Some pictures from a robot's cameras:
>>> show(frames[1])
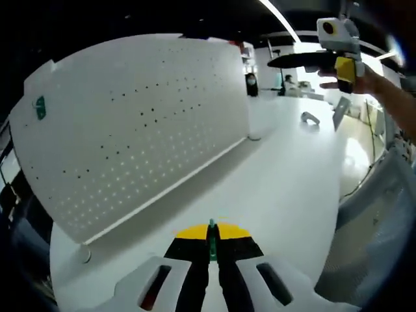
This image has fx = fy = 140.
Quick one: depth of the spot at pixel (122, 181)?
The spot at pixel (122, 181) sits about 25.3 centimetres away.

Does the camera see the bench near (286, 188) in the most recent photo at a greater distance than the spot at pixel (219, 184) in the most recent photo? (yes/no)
No

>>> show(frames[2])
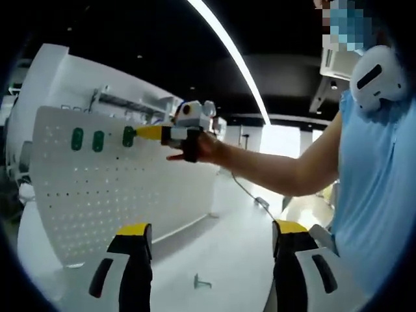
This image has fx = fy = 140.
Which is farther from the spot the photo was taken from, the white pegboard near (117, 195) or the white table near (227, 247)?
I think the white table.

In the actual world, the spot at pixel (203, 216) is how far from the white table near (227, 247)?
My estimate is 25.0 centimetres.

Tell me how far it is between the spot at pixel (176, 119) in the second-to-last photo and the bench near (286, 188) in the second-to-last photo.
The distance is about 30.3 centimetres.

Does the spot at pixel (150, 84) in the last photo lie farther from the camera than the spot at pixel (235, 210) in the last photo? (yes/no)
Yes

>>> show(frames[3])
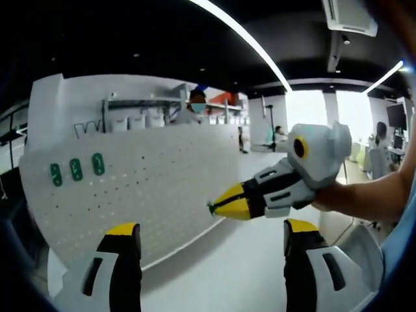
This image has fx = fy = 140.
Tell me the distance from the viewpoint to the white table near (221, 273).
About 26.8 centimetres from the camera.

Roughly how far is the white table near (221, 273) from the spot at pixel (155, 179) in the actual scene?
Looks like 29.8 centimetres.

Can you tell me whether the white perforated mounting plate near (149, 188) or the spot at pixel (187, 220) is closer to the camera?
The closer one is the white perforated mounting plate near (149, 188).

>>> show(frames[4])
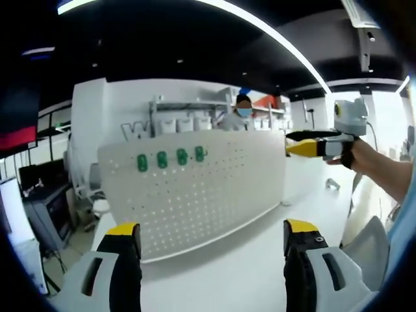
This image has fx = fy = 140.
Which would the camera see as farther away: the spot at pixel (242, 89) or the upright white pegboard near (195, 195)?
I think the spot at pixel (242, 89).

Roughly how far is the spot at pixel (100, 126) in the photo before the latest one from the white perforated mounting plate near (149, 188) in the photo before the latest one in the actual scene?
~254.3 centimetres

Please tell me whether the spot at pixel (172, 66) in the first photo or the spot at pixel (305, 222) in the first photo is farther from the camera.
The spot at pixel (172, 66) in the first photo is the farther one.

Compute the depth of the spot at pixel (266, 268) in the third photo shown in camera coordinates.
I'd estimate 25.6 centimetres.

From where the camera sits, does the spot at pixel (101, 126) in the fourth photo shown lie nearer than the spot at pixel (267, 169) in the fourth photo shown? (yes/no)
No

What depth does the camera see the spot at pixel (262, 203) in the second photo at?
88.8 centimetres.

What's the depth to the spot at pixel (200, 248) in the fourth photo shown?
Around 39.5 centimetres.

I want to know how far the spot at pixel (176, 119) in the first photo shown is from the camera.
Roughly 31.2 centimetres from the viewpoint.

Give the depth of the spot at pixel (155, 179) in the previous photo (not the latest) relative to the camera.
I'd say 30.7 centimetres.

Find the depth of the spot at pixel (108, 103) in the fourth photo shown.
That's 202.8 centimetres.

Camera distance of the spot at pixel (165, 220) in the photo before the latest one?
33.1 centimetres, roughly.

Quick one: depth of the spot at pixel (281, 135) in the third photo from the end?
Its depth is about 503.2 centimetres.

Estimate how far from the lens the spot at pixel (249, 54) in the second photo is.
It's about 184.1 centimetres away.

